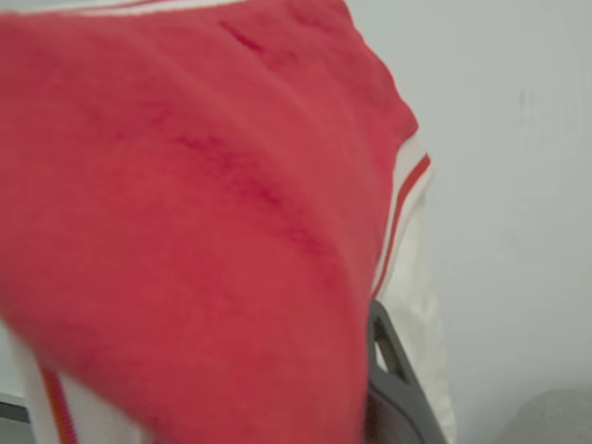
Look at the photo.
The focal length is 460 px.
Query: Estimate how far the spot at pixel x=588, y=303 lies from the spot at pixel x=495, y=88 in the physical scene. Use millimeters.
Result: 277 mm.
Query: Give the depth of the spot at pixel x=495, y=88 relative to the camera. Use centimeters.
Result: 49.1 cm.
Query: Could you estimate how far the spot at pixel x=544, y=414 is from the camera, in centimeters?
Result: 39.8 cm.
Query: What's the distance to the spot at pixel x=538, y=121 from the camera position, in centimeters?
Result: 48.6 cm.
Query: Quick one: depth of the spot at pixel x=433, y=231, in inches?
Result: 21.6 in.
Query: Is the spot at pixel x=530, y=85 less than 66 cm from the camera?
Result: Yep.
